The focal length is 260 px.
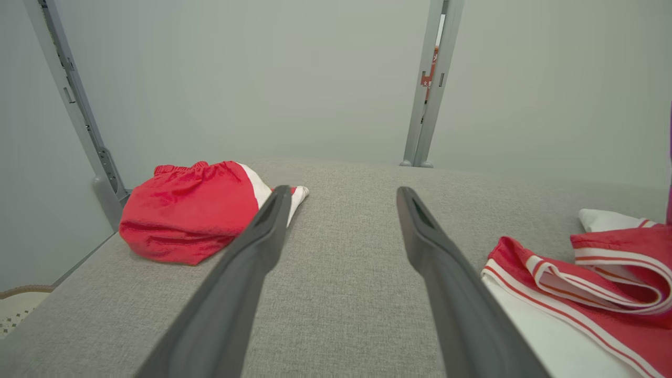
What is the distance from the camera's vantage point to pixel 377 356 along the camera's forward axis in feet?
0.615

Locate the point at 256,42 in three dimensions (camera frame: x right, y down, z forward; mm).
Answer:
(-204, -355, 653)

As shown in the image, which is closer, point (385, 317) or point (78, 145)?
point (385, 317)

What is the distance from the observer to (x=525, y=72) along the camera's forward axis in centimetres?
64.6

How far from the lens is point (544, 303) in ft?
0.704

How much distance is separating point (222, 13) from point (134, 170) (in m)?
0.592

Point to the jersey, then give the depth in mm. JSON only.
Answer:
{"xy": [593, 273], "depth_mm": 203}

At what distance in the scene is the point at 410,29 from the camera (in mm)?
623

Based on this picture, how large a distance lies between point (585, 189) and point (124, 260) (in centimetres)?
66.5

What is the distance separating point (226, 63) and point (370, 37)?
38.4 cm

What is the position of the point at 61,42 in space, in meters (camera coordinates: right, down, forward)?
(-0.734, -0.369, 0.636)

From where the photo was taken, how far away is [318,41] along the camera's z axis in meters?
0.646

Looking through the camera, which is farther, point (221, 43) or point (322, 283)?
point (221, 43)

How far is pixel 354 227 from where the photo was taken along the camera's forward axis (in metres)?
0.304

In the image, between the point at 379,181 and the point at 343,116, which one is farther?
the point at 343,116

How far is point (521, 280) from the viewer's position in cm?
23.1

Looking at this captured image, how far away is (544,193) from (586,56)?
503mm

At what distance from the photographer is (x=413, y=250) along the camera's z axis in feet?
0.274
